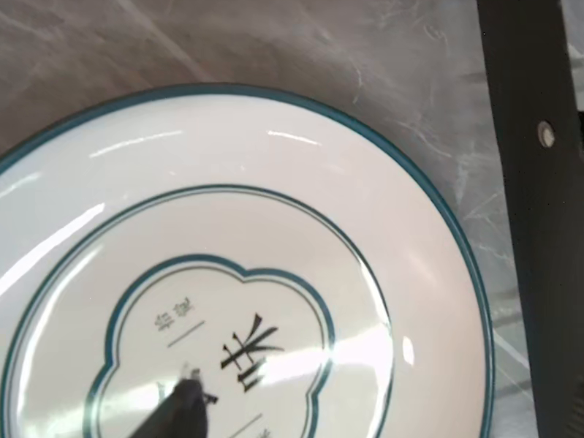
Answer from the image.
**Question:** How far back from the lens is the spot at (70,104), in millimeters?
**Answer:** 190 millimeters.

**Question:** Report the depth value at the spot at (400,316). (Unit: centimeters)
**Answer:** Somewhere near 20.2 centimeters.

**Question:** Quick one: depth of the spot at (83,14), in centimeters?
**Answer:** 18.5 centimeters, roughly.

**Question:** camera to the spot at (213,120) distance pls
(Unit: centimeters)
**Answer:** It's 17.3 centimeters away.

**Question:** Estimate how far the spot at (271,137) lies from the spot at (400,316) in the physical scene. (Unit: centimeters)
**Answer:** My estimate is 8.5 centimeters.

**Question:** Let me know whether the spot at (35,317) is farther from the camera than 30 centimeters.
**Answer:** No

